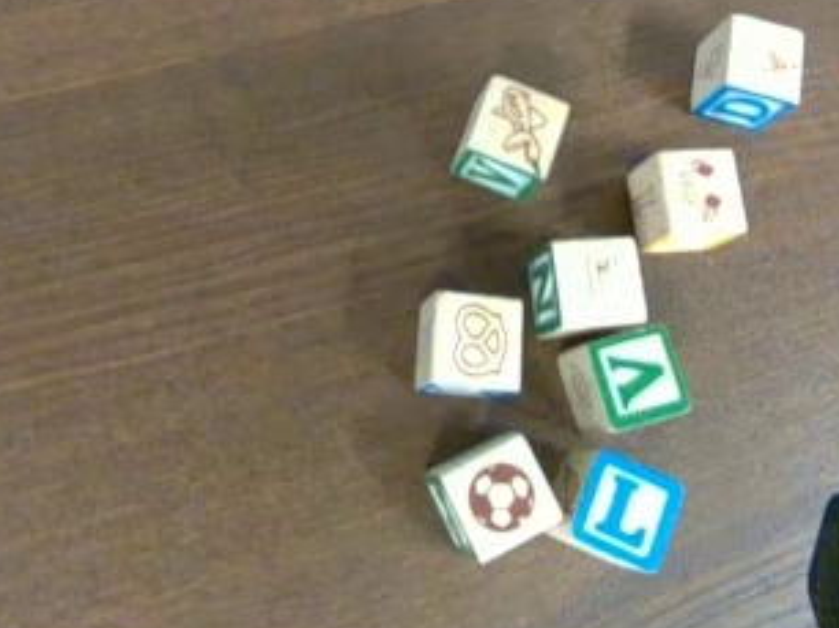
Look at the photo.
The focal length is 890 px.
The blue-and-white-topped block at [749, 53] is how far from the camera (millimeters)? 333 millimeters
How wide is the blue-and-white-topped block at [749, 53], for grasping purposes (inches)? 1.5 inches
